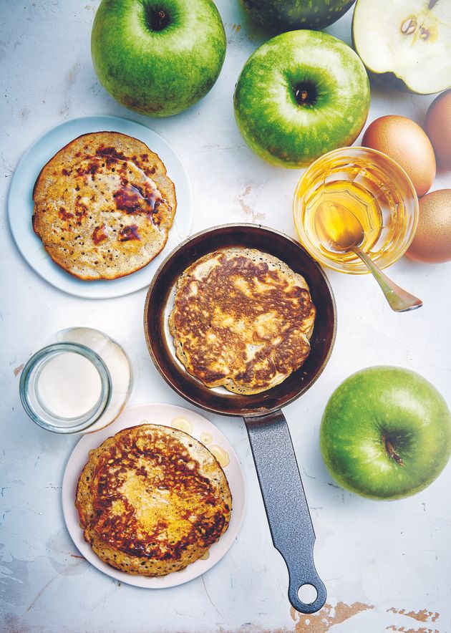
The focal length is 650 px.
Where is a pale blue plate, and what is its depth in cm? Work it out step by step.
Location: (26, 205)
Endpoints: (14, 240), (182, 163)
Apparent size = sqrt((182 - 14)^2 + (240 - 163)^2) = 185 px
Actual size: about 11.8 cm
Depth = focal length * actual size / apparent size = 650 * 11.8 / 185 = 41.5 cm
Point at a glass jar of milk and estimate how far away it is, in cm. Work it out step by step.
Location: (76, 382)
Endpoints: (26, 412), (125, 353)
Apparent size = sqrt((125 - 26)^2 + (412 - 353)^2) = 115 px
Actual size: about 6.9 cm
Depth = focal length * actual size / apparent size = 650 * 6.9 / 115 = 39.0 cm
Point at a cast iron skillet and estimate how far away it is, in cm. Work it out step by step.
Location: (255, 404)
Endpoints: (215, 227), (313, 611)
Apparent size = sqrt((313 - 215)^2 + (611 - 227)^2) = 396 px
Actual size: about 24.6 cm
Depth = focal length * actual size / apparent size = 650 * 24.6 / 396 = 40.4 cm
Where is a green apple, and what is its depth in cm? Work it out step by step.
Location: (301, 97)
Endpoints: (248, 143), (353, 51)
Apparent size = sqrt((353 - 248)^2 + (143 - 51)^2) = 140 px
Actual size: about 8.0 cm
Depth = focal length * actual size / apparent size = 650 * 8.0 / 140 = 37.1 cm
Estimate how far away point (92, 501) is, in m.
0.410
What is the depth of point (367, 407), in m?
0.383
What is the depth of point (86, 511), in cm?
41.2
